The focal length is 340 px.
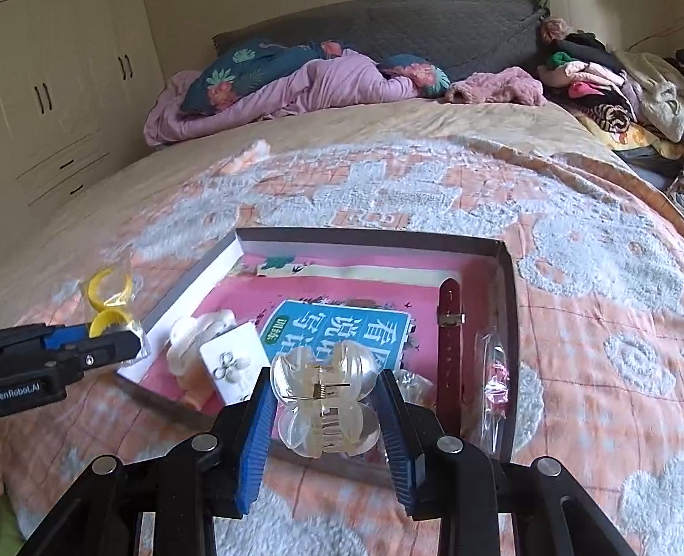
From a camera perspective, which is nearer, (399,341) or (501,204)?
(399,341)

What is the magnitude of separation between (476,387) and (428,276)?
0.157m

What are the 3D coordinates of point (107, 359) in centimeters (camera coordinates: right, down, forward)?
(-13.7, 4.6, 16.1)

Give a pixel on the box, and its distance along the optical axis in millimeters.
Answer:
[510,319], 227 millimeters

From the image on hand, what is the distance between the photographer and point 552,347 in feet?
0.749

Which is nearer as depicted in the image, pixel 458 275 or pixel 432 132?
pixel 458 275

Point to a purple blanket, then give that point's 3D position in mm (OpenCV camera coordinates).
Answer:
(302, 80), at (-165, -879, 1322)

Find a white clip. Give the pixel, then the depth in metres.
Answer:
(195,335), 0.267 metres

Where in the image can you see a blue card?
(334, 332)

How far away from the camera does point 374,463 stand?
0.165m

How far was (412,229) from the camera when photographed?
0.410 m

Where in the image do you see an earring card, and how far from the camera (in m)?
[233,359], 0.205 m

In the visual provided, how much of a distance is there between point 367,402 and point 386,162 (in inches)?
22.99

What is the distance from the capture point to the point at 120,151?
205.8 cm

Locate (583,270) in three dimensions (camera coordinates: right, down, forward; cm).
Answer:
(26.0, -1.2, 29.9)

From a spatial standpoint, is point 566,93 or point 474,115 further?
point 566,93

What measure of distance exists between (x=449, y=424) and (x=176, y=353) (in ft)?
0.697

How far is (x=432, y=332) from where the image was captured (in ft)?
0.870

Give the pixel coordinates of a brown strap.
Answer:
(449, 351)

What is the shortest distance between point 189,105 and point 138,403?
151.3cm

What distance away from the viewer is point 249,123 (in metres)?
1.434

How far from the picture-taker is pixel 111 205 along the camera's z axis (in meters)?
0.814

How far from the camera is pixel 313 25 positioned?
168.0 centimetres
